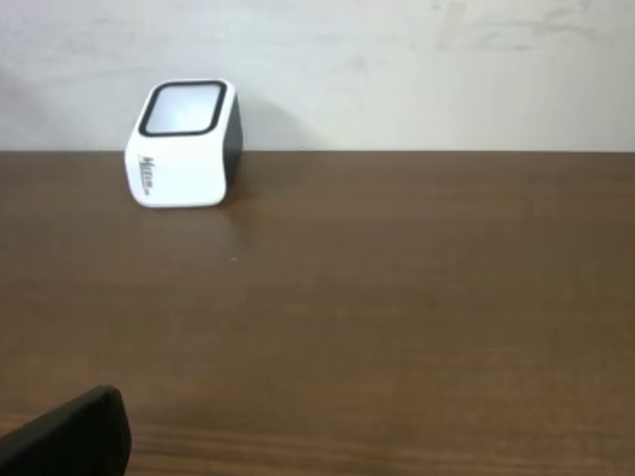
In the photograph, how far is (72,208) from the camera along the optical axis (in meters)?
0.573

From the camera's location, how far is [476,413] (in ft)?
0.993

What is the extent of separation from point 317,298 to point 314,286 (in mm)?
15

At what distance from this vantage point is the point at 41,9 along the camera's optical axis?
62.3 centimetres

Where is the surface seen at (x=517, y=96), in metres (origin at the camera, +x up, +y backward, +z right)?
(0.152, -0.566, 0.215)

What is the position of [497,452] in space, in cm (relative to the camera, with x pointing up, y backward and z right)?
(-11.1, -28.0, 9.3)

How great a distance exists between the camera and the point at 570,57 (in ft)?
1.749

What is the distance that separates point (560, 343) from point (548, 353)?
0.043 ft

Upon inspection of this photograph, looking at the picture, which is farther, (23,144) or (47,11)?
(23,144)

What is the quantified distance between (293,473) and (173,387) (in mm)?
100

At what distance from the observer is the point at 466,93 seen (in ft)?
1.887

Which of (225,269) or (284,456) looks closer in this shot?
(284,456)

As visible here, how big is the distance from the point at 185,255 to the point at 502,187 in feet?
0.976

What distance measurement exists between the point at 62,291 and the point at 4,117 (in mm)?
356

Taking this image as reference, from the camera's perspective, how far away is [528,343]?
1.122ft

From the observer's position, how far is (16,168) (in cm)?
67.3

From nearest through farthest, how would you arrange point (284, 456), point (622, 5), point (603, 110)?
1. point (284, 456)
2. point (622, 5)
3. point (603, 110)

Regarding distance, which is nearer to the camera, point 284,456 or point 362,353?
point 284,456

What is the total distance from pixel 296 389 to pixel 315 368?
0.018 meters

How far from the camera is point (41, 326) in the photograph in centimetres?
41.7

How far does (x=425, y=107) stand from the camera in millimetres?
593

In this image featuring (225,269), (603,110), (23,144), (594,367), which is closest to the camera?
(594,367)

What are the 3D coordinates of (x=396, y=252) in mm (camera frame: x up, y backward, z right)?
(-12, -448, 65)
